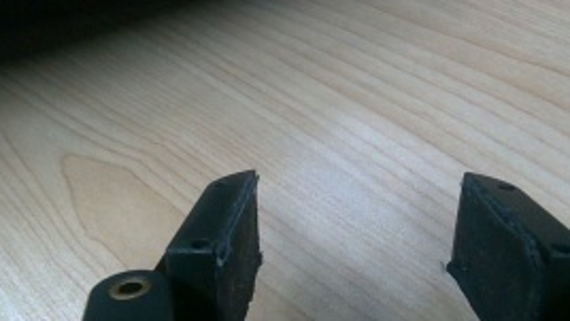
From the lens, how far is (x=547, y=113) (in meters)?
0.144

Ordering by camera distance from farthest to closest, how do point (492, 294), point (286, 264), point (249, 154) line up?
point (249, 154) → point (286, 264) → point (492, 294)

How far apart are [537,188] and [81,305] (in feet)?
0.436

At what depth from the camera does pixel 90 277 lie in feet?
0.432

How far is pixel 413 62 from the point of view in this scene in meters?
0.163

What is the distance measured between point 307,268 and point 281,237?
1.2cm

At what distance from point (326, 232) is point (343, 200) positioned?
11mm

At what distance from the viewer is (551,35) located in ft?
0.536

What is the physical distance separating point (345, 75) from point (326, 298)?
80 millimetres

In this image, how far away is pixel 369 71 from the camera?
0.163 meters

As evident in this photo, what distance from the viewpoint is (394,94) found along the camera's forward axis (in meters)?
0.156

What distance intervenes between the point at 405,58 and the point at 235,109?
0.206 feet

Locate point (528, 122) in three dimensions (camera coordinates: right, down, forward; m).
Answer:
(0.078, -0.012, 0.144)

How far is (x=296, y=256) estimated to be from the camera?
12.8 cm

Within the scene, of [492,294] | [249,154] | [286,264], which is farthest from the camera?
[249,154]

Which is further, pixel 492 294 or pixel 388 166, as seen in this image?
pixel 388 166

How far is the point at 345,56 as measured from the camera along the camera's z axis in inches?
6.62

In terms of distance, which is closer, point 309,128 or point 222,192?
point 222,192

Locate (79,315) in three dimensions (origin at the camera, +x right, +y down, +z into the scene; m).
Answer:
(-0.056, 0.042, 0.126)

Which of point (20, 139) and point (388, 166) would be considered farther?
point (20, 139)

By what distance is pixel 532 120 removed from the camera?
14.4cm

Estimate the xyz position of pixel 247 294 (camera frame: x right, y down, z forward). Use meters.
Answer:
(-0.007, 0.026, 0.089)

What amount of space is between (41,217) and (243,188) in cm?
8.6
